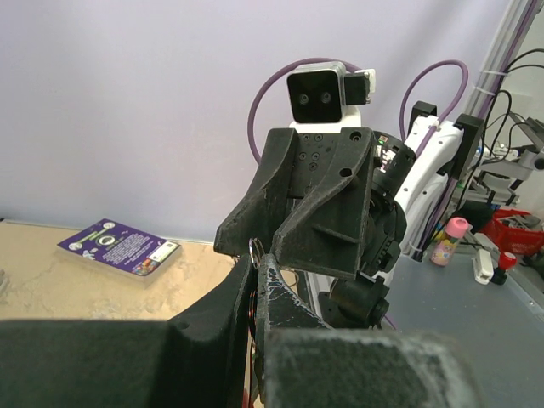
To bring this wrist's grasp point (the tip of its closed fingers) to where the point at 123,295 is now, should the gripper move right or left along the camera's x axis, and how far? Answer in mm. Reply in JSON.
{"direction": "left", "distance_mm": 264}

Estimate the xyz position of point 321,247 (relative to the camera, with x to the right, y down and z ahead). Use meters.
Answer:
(0.026, 0.023, 0.188)

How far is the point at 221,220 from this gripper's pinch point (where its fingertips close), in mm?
653

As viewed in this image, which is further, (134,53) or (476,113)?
(476,113)

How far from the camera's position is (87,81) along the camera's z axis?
62.7 centimetres

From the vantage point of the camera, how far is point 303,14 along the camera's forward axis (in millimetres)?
588

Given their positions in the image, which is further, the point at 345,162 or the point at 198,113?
the point at 198,113

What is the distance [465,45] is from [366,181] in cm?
59.0

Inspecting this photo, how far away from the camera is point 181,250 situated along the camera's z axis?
71.1cm

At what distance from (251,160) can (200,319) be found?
65.9 cm

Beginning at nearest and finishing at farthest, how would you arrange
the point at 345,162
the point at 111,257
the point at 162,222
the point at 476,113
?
the point at 345,162
the point at 111,257
the point at 476,113
the point at 162,222

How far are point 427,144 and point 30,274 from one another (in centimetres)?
69.1

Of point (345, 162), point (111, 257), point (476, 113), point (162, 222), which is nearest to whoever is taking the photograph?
point (345, 162)

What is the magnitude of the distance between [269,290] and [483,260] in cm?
89.2

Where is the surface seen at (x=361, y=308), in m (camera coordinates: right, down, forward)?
(0.127, 0.151, 0.492)

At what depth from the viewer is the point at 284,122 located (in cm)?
67.8

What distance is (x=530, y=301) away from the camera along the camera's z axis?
76.7 cm

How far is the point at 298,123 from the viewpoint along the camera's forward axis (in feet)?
0.879

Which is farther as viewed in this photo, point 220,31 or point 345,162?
point 220,31

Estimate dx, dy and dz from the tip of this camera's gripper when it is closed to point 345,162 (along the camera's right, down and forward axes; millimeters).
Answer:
(51, -52, 56)

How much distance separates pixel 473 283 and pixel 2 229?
41.67 inches

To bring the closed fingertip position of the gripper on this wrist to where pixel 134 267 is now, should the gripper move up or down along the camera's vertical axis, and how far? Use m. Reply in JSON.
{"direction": "down", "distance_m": 0.089}

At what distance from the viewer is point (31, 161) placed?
0.699 m

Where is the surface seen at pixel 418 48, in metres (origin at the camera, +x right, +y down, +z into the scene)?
(0.271, -0.302, 0.623)

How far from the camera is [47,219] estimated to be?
0.767 m

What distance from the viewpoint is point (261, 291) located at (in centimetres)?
9.7

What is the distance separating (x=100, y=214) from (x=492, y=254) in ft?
3.238
